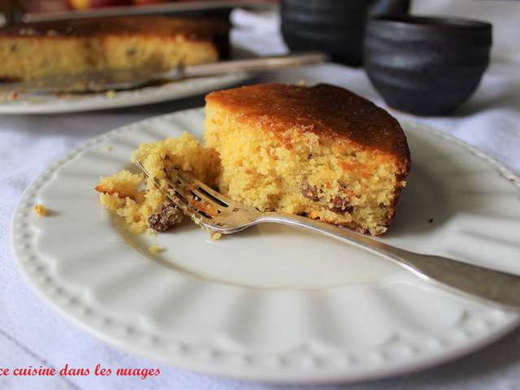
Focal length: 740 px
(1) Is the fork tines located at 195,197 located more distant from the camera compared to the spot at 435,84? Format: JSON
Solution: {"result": false}
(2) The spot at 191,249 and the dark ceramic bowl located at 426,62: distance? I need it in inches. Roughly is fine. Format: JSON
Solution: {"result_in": 7}
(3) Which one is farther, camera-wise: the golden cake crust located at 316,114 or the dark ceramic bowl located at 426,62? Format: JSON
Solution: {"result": "dark ceramic bowl"}
